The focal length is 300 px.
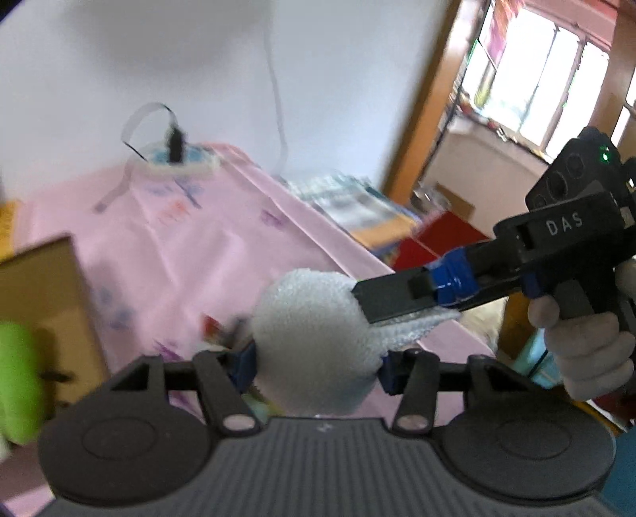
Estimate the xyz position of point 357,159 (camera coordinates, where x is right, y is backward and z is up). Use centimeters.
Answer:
(13.0, -124.7, 46.5)

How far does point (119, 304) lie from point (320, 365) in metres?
0.326

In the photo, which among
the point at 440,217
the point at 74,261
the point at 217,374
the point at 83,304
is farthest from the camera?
the point at 440,217

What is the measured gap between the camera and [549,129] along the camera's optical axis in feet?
5.556

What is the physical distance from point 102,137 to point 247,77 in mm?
395

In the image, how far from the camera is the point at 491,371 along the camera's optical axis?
0.081m

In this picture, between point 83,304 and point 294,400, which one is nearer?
point 294,400

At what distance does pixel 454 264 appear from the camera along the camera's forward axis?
0.110 m

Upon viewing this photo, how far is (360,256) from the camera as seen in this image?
0.510m

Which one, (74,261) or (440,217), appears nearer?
(74,261)

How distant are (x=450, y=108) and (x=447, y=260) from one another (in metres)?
1.739

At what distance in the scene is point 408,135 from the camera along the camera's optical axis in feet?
4.477

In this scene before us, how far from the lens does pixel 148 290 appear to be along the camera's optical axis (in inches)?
13.31

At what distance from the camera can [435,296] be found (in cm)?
11.6

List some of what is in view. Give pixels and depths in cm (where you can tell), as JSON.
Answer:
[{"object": "white fluffy soft ball", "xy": [310, 330], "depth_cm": 11.8}, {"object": "power strip", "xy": [179, 163], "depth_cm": 54.8}, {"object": "red box", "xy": [437, 243]}]

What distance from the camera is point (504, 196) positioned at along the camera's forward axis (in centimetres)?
212.7

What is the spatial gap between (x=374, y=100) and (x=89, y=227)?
1.093 metres

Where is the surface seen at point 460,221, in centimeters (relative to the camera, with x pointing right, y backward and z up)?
(37.1, -76.1, 12.0)
